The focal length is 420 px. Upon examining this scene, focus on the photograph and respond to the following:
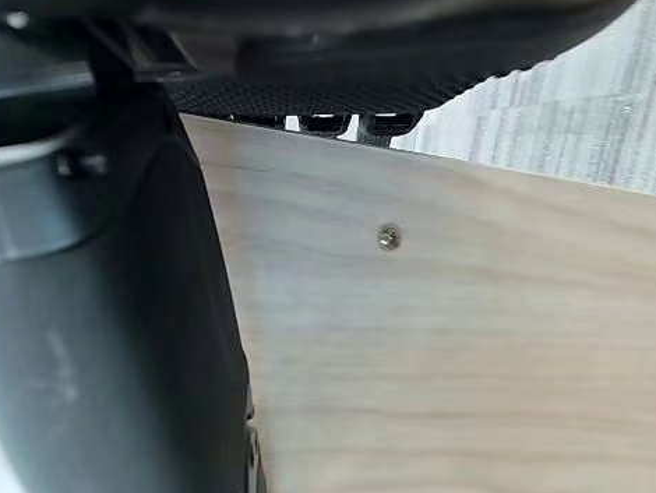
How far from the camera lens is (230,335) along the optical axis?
0.223 feet

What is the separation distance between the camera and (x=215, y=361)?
0.060 m

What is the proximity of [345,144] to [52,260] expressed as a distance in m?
0.086

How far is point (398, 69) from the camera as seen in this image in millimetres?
61

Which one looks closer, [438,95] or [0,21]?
[0,21]

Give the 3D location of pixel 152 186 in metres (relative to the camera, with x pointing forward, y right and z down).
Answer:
(0.049, -0.021, -0.007)

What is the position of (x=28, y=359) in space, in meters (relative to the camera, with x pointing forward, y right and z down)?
(0.043, -0.031, 0.012)

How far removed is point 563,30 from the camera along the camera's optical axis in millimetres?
55

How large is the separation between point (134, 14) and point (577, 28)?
0.179 feet

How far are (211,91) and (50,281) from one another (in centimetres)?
3.8

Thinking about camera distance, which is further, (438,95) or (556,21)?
(438,95)

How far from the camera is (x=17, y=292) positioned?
0.040 metres

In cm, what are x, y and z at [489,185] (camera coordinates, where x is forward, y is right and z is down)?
(13.0, 4.9, -1.9)

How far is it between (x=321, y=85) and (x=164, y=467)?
0.058 metres

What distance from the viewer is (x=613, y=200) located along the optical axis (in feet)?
0.479

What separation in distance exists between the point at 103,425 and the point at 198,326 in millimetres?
16

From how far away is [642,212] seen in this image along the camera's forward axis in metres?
0.151

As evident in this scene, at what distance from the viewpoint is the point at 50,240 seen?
40 mm

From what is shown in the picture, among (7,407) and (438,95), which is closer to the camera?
(7,407)

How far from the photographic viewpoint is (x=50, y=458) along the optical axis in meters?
0.047
